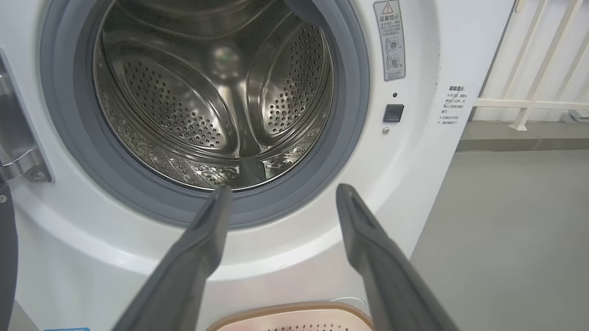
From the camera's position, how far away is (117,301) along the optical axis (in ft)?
1.202

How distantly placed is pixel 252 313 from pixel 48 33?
432 mm

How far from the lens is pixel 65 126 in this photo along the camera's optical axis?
24.3cm

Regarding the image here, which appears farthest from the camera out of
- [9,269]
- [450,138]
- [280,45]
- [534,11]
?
[534,11]

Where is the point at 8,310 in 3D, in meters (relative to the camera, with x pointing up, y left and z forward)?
(-0.142, 0.277, 0.236)

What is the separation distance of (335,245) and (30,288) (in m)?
0.414

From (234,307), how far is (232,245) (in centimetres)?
11.6

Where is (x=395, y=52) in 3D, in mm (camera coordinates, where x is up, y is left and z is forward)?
(123, -109, 281)

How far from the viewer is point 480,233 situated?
841 millimetres

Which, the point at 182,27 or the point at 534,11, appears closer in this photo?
the point at 182,27

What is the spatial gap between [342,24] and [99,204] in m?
0.335

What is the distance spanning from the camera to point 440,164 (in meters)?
0.356

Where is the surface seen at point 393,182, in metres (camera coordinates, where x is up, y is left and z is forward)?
(-0.023, -0.133, 0.360)

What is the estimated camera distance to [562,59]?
1236 millimetres

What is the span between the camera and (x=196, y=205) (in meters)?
0.355

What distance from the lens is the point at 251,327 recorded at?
42.6 centimetres

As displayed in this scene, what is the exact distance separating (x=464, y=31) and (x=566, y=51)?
60.39 inches

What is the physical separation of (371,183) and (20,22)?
0.407 metres

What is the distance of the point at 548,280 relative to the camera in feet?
2.290

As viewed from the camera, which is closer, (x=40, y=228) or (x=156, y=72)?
(x=40, y=228)

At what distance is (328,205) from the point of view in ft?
1.244

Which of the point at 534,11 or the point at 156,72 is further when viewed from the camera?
the point at 534,11

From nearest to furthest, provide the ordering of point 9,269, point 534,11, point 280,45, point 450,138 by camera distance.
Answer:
point 9,269 → point 450,138 → point 280,45 → point 534,11
